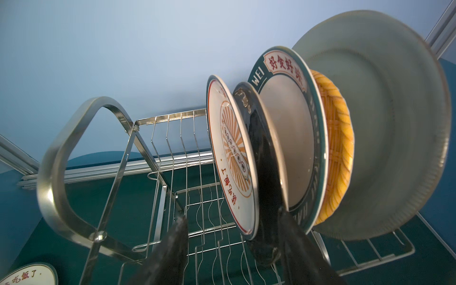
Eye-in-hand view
- Left or right: which way does the black plate at <261, 173> travel to reach the yellow woven plate at <338, 148> in this shot?
= right
- Which vertical direction, in this photo, should the gripper move to put distance between itself and the yellow woven plate at <338, 148>?
= down
